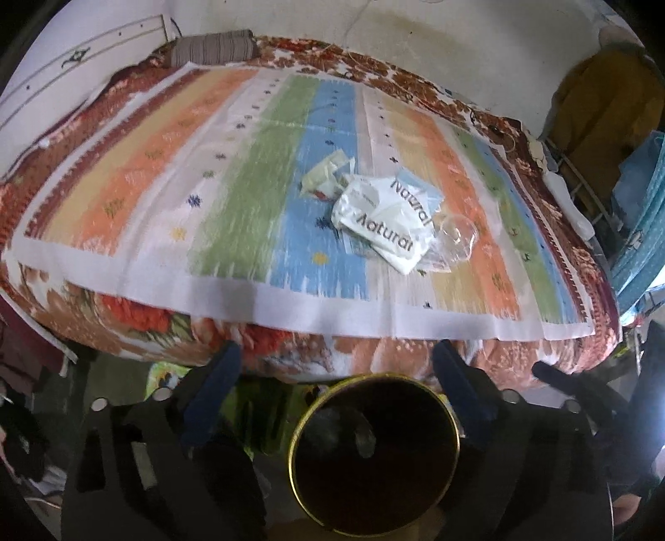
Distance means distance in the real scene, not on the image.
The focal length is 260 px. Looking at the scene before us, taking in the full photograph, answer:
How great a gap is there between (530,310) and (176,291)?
579mm

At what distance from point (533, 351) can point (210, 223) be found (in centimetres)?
57.7

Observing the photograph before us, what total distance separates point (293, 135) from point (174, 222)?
0.985 ft

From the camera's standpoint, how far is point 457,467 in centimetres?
26.7

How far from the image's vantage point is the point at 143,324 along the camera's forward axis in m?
0.237

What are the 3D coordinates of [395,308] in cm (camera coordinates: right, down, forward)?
(7.3, 4.2, 30.7)

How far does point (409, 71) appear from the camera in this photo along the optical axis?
88.0 centimetres

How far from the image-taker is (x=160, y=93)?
46.3 centimetres

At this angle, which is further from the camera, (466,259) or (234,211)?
(466,259)

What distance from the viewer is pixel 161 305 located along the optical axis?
23.2cm

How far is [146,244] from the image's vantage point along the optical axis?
0.253 metres

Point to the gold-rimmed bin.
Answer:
[450,420]

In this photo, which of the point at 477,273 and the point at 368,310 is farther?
the point at 477,273

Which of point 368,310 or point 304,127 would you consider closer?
point 368,310

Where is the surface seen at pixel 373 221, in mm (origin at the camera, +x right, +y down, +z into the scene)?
(46, -69, 320)

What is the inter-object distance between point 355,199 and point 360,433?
46.9cm

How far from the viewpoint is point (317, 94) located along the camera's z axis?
0.608 meters

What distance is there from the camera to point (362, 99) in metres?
0.659
